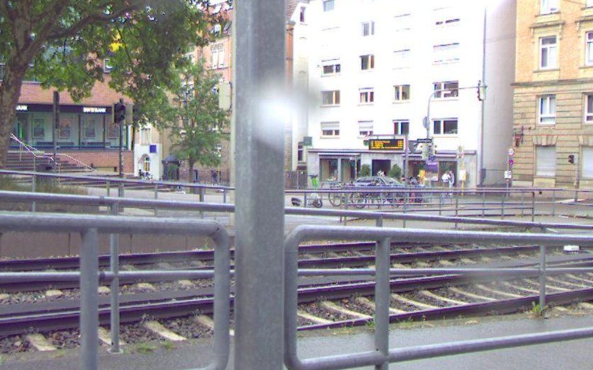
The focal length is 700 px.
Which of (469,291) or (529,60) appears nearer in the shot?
(469,291)

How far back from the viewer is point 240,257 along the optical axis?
1228 cm

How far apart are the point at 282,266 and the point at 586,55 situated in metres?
45.0

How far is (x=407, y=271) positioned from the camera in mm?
11698

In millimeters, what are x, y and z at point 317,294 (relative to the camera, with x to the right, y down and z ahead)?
(227, 1339, 9173)

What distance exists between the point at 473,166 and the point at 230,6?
56.0 metres

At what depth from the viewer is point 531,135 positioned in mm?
52767

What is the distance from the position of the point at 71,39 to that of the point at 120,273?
17.3 meters

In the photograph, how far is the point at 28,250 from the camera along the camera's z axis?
10.8 metres

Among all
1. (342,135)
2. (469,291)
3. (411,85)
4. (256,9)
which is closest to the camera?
(256,9)

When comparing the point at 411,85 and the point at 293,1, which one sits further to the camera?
the point at 411,85

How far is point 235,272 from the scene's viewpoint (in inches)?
408

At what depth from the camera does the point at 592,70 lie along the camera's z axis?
49.8 meters

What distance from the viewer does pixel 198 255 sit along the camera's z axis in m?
11.8

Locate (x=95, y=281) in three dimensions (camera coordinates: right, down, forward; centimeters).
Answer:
(-257, 119, 871)

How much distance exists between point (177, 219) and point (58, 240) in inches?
385

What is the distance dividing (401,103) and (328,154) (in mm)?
11632

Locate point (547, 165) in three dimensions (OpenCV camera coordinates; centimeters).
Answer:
(1687, -129, 5264)

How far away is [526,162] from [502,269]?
141ft

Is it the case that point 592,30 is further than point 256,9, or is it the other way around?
point 592,30

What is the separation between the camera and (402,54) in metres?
60.5

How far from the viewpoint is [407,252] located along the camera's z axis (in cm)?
1327

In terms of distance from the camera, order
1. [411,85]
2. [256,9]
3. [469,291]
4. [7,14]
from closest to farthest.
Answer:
[256,9]
[469,291]
[7,14]
[411,85]
